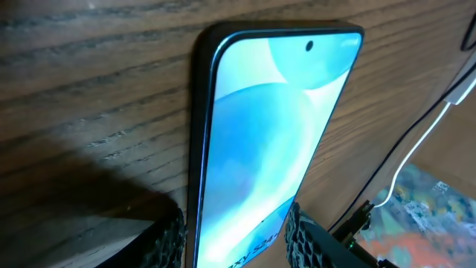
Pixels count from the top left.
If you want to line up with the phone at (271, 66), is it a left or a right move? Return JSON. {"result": "right"}
